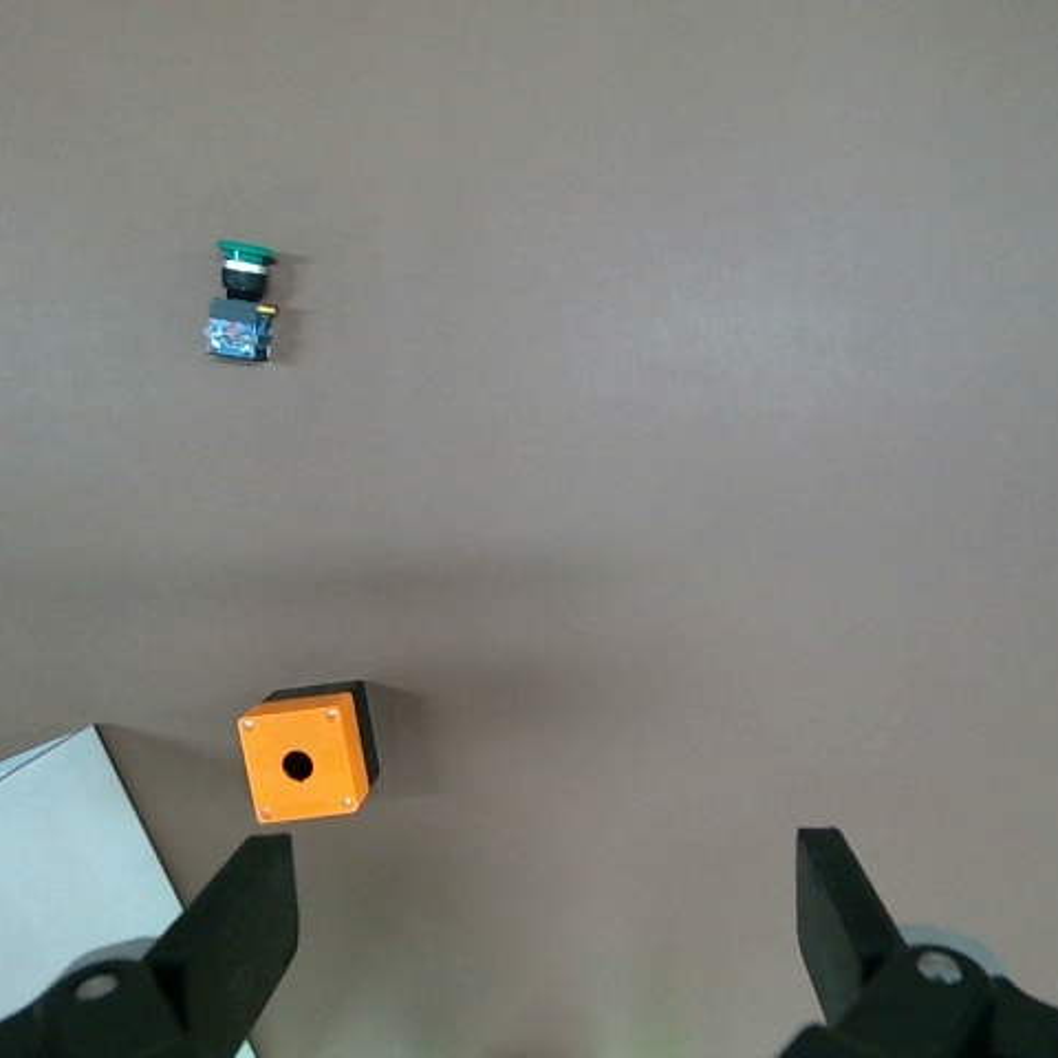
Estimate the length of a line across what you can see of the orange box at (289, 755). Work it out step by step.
Physical size ≈ 8.8 cm
Opposite edges: (244, 764), (372, 741)
Size in pixels = sqrt((372 - 244)^2 + (764 - 741)^2) = 130 px
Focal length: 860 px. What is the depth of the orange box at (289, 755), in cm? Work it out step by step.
Depth = focal length * physical size / size in pixels = 860 * 8.8 / 130 = 58.2 cm
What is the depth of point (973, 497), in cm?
62.6
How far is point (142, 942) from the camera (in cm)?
61.0
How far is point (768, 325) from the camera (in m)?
0.610
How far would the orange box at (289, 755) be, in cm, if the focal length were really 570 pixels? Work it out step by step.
Depth = focal length * physical size / size in pixels = 570 * 8.8 / 130 = 38.6 cm
